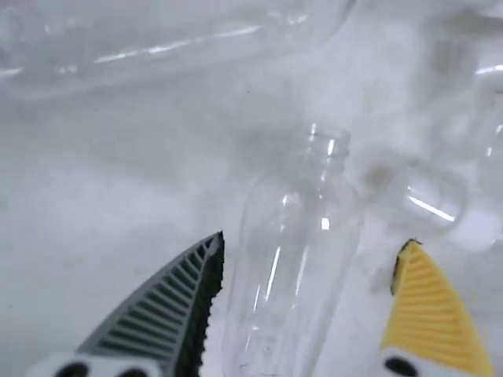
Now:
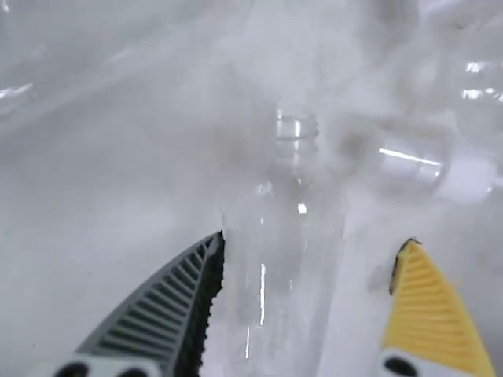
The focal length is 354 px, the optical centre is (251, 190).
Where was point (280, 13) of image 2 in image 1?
[344, 41]
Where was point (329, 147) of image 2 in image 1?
[357, 174]
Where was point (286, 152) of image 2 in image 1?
[314, 168]
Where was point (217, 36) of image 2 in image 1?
[280, 49]
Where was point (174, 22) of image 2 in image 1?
[243, 26]
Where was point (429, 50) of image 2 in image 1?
[469, 106]
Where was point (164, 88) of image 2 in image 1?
[218, 86]
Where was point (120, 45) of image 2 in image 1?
[186, 37]
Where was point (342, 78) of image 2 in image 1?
[385, 114]
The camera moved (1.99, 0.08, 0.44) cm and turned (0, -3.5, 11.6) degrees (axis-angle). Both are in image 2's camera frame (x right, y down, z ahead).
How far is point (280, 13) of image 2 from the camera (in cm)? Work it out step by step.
In image 1: (344, 41)
Lens distortion: small
Without the rotation = (344, 41) rotated by (0, 3.5, -11.6) degrees = (335, 21)
Shift in x = 335 - 280 = 55 px
Pixels from centre = 335 - 251 = 84 px
Depth = (focal length · move right - pixels from centre · move ahead) / shift = (354 · 1.99 - 84 · 0.44) / 55 = (704.46 - 36.96) / 55 = 667.5 / 55 = 12.1 cm
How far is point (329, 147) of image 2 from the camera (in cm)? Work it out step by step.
In image 1: (357, 174)
Lens distortion: small
Without the rotation = (357, 174) rotated by (0, 3.5, -11.6) degrees = (375, 150)
Shift in x = 375 - 329 = 46 px
Pixels from centre = 375 - 251 = 124 px
Depth = (focal length · move right - pixels from centre · move ahead) / shift = (354 · 1.99 - 124 · 0.44) / 46 = (704.46 - 54.56) / 46 = 649.9 / 46 = 14.1 cm
